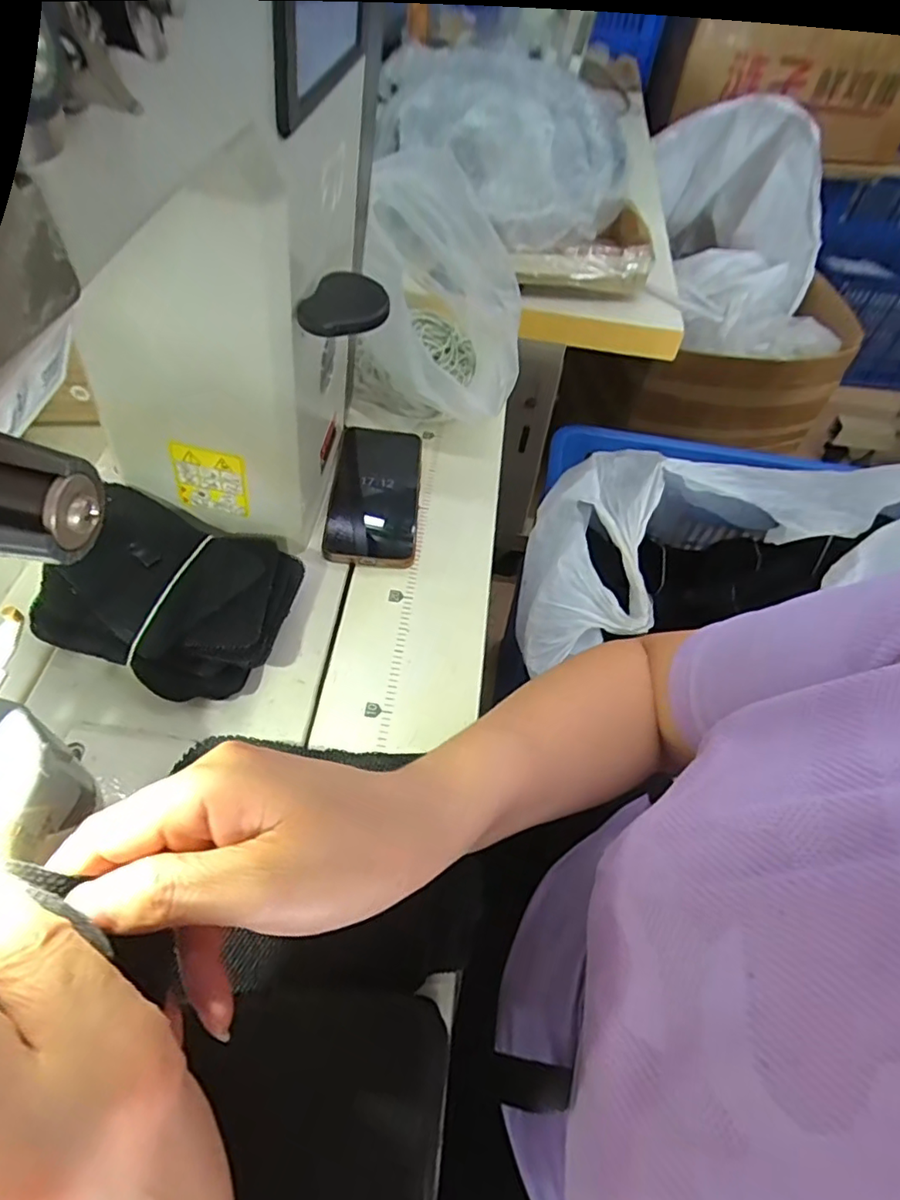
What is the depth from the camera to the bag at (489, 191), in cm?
56.7
